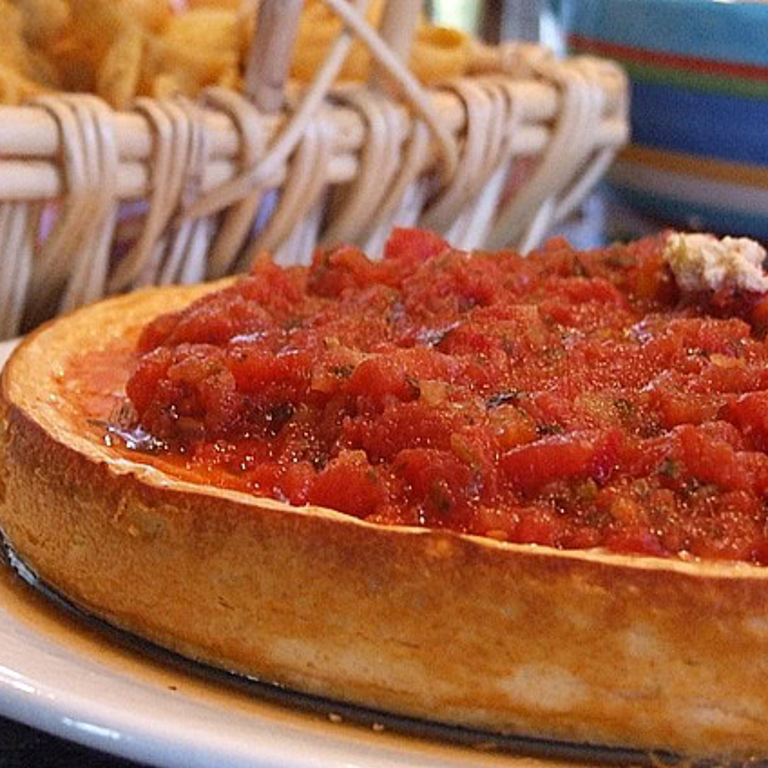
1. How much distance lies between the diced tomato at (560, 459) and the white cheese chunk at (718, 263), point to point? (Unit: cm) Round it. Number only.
11
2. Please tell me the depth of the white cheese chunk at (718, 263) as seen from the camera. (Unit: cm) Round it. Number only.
58
